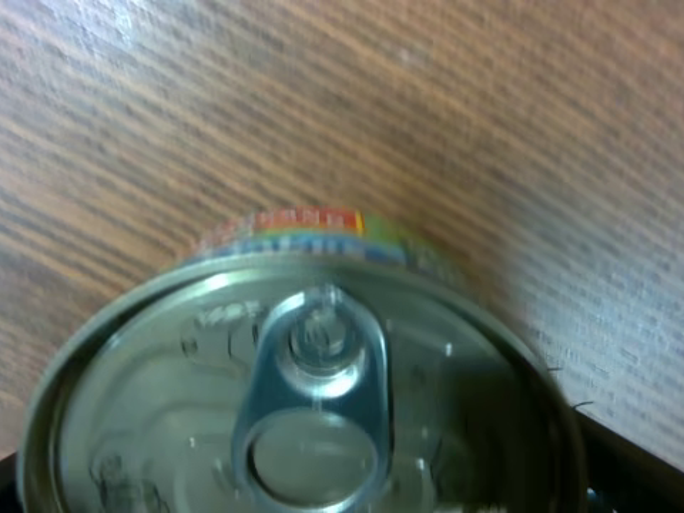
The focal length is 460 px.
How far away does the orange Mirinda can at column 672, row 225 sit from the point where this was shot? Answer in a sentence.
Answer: I can't answer that: there isn't an orange Mirinda can in the photo.
